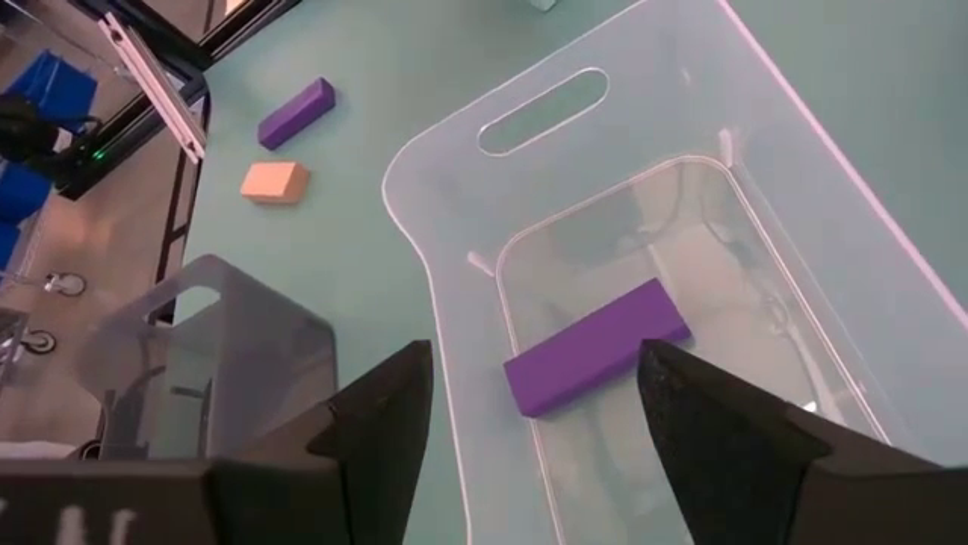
| the purple block near (590, 353) lateral offset (cm; positive means left) | -3.1 |
| tool tip to the purple block near (590, 353) along axis (cm) | 7.7 |
